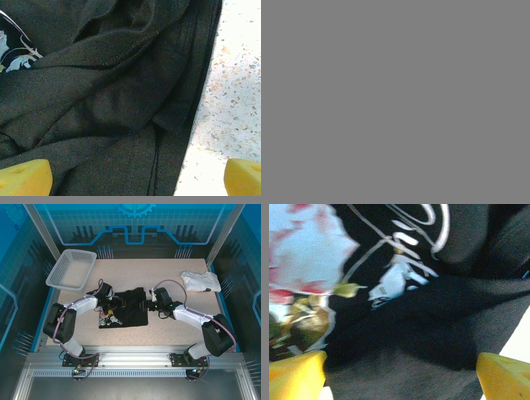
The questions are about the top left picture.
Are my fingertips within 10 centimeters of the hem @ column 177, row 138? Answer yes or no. Yes
